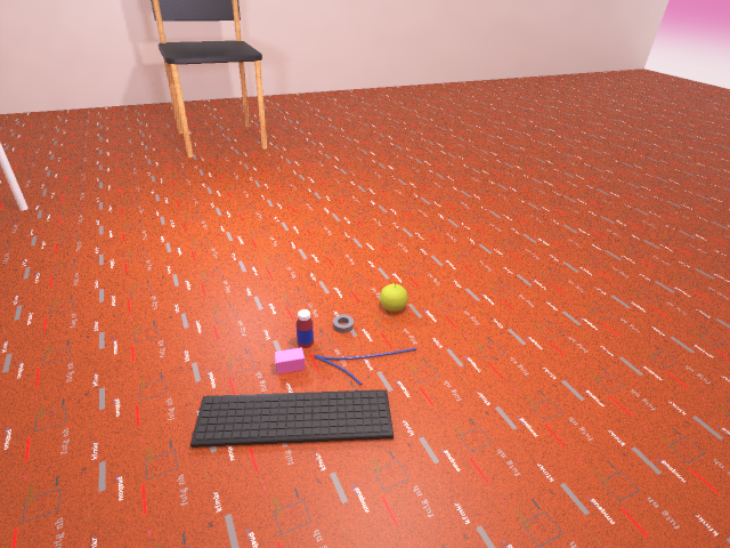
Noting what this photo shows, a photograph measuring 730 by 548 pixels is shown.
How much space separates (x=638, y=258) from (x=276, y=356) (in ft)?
4.46

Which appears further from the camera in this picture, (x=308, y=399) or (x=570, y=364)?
(x=570, y=364)

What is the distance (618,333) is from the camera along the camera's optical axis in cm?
133.3

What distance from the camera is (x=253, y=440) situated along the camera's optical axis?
981 millimetres

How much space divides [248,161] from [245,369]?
55.47 inches

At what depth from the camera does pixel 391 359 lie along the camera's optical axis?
1.21m

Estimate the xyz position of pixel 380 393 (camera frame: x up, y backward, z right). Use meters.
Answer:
(-0.285, -1.095, 0.037)

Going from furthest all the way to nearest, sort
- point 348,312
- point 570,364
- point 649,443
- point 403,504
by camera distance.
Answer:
1. point 348,312
2. point 570,364
3. point 649,443
4. point 403,504

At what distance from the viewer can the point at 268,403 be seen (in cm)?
105.7

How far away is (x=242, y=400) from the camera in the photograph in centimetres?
106.2

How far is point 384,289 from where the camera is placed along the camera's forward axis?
135.0 centimetres

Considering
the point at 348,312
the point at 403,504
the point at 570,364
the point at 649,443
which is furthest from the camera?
the point at 348,312

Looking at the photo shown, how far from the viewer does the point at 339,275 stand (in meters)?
1.51

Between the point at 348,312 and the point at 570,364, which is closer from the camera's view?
the point at 570,364

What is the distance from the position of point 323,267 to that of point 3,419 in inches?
36.01

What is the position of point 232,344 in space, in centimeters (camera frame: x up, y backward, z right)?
(-18.9, -123.4, -35.8)

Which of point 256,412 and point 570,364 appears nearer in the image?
point 256,412

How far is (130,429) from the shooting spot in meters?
1.00

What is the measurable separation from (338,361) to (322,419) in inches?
7.79

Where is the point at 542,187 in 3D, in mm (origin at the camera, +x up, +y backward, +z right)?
(408, -2170, 840)

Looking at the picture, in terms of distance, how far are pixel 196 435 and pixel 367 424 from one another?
36.9 centimetres

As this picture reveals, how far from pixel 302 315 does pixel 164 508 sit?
1.673ft

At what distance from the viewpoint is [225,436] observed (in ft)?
3.22
